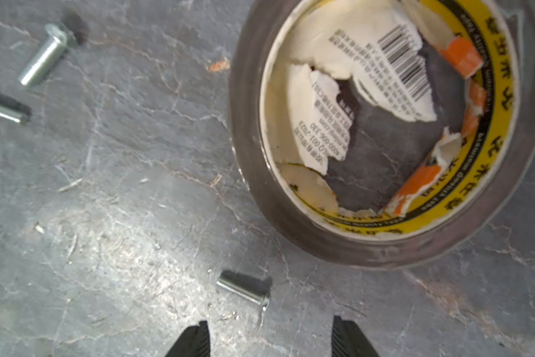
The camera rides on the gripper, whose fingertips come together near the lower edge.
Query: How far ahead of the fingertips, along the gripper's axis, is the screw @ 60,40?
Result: Looks like 4.4 centimetres.
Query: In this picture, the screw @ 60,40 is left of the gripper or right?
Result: Looks like left.
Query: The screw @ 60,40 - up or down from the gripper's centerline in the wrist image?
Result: Up.
